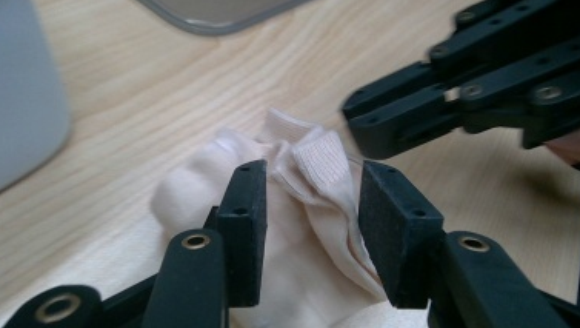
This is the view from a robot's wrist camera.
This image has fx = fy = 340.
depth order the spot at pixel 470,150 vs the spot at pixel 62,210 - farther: The spot at pixel 470,150
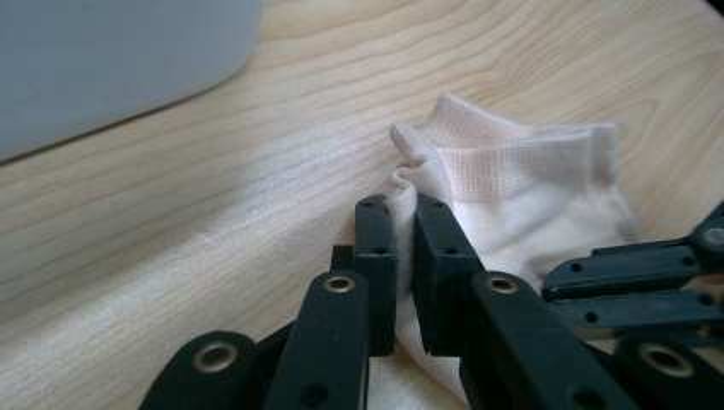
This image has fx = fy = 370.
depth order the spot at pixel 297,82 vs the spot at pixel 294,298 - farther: The spot at pixel 297,82
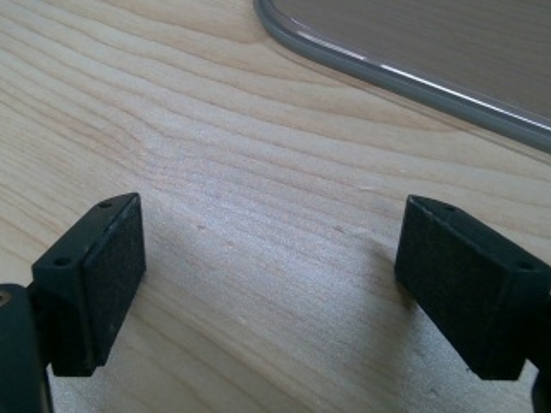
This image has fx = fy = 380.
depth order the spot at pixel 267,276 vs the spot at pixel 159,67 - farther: The spot at pixel 159,67
